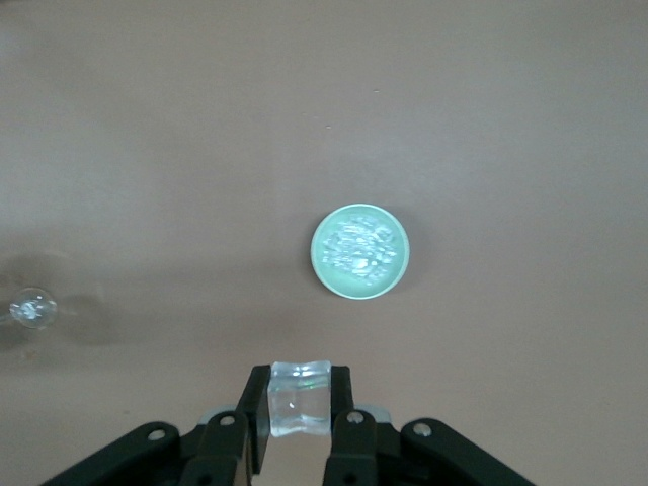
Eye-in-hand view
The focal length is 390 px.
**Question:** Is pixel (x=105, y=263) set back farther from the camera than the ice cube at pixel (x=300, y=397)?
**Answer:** yes

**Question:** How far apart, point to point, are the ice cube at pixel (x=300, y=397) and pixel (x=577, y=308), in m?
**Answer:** 0.604 meters

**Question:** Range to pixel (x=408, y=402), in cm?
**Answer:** 62.2 centimeters

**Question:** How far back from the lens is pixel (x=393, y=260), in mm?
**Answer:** 569 millimeters

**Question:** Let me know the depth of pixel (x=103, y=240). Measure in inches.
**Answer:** 24.0 inches

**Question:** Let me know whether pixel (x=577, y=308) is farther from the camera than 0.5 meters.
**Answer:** yes

